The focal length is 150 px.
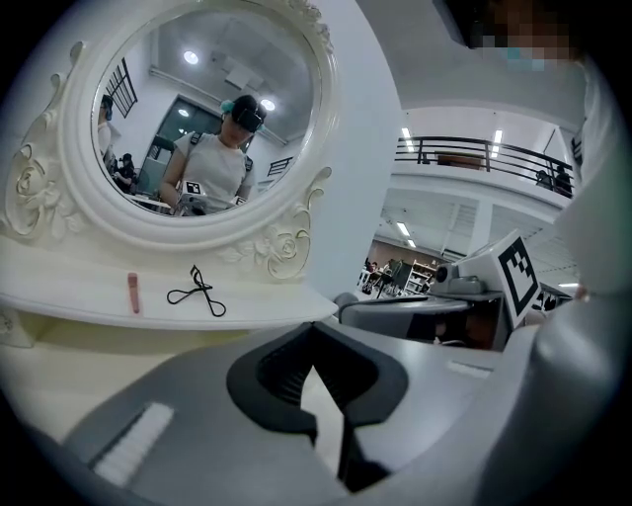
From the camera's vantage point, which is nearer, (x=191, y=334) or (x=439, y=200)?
(x=191, y=334)

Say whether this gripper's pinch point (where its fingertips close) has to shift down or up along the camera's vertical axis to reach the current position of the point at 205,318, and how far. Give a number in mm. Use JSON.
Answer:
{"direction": "down", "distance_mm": 32}

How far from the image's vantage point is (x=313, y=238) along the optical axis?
17.90 inches

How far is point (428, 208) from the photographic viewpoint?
9.260 feet

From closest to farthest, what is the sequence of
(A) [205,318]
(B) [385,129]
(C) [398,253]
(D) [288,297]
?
1. (A) [205,318]
2. (D) [288,297]
3. (B) [385,129]
4. (C) [398,253]

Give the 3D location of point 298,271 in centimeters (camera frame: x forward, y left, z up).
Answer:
(39.1, 4.0, -5.5)

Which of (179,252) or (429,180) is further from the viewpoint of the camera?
(429,180)

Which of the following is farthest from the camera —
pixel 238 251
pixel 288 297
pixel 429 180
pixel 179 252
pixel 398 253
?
pixel 398 253

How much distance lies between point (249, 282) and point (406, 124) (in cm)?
423.1

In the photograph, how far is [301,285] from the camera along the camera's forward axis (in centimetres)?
41.6

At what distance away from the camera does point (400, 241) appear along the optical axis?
4119 mm

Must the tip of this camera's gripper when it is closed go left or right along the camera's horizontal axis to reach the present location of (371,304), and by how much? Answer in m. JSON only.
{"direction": "right", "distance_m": 0.041}

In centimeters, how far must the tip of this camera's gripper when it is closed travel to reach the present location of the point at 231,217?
22.1

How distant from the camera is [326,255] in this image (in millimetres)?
526

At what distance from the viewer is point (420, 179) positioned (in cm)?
227.1

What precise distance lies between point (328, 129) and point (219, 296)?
43.5cm

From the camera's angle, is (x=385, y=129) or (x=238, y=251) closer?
(x=238, y=251)

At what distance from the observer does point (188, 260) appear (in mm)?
207

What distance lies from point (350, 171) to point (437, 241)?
189.45 inches

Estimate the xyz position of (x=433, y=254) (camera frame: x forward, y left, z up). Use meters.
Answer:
(3.685, -3.503, -0.113)

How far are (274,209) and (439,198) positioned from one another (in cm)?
318.8

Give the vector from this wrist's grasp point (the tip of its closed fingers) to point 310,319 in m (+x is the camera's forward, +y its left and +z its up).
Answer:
(0.153, 0.014, -0.076)

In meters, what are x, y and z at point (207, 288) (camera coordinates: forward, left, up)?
(0.198, 0.163, -0.058)

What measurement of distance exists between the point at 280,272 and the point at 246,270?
0.087m

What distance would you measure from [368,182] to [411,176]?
8.865 feet

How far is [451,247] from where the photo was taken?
3.309 m

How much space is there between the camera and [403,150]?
2656mm
